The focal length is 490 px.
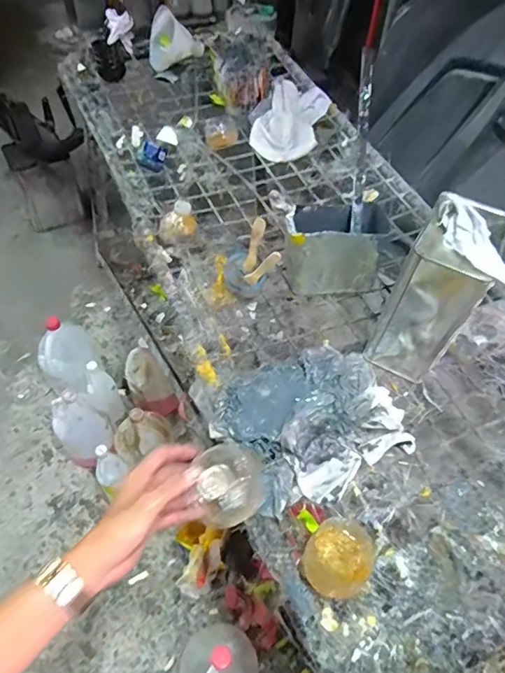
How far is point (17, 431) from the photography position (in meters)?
1.50

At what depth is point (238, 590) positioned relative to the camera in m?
1.24

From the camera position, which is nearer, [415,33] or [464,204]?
[464,204]

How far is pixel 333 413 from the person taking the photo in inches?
29.42

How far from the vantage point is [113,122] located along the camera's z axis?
1208 mm

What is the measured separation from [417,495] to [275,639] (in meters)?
0.69

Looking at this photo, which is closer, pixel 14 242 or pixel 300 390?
pixel 300 390

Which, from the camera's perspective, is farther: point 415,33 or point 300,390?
point 415,33

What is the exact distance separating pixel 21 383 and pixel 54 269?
49.2 centimetres

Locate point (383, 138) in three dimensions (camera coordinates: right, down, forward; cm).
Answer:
(48.2, -72.9, 181.4)

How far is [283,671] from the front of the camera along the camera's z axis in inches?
44.48

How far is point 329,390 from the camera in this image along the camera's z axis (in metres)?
0.77

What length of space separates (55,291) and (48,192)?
1.553 ft

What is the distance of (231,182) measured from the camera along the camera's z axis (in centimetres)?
112.6

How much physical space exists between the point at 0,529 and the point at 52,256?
3.424 ft

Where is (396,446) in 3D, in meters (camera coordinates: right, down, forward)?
(0.212, 0.161, 0.722)

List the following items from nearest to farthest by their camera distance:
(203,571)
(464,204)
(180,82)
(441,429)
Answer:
(464,204) → (441,429) → (203,571) → (180,82)

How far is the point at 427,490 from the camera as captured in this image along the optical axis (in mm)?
697

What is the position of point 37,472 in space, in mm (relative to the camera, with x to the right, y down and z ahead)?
(-616, 389, 1411)

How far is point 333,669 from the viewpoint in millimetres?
555

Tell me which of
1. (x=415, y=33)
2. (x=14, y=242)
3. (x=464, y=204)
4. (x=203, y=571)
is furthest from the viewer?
(x=14, y=242)

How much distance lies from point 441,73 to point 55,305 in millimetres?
1552

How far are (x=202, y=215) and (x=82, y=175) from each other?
1217 mm
